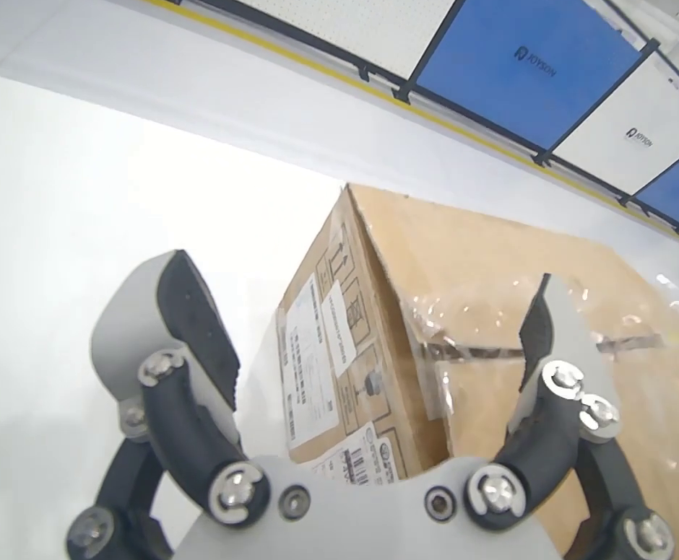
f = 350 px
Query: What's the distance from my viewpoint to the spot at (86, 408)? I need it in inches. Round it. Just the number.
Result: 9
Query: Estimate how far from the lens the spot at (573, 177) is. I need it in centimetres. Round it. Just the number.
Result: 308
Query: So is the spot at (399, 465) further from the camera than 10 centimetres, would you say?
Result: yes
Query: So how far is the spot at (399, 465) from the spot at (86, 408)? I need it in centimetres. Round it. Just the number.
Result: 21
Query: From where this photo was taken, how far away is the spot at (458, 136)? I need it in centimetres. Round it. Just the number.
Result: 245
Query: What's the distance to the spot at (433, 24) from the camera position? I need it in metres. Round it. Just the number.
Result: 1.98
